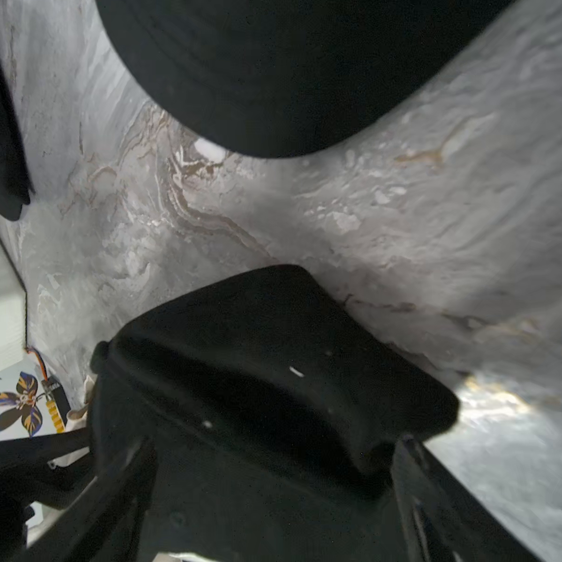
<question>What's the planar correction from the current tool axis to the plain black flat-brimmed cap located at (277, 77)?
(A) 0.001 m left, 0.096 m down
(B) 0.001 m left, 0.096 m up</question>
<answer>B</answer>
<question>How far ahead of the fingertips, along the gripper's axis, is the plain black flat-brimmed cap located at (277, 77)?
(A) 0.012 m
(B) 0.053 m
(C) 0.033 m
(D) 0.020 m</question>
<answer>B</answer>
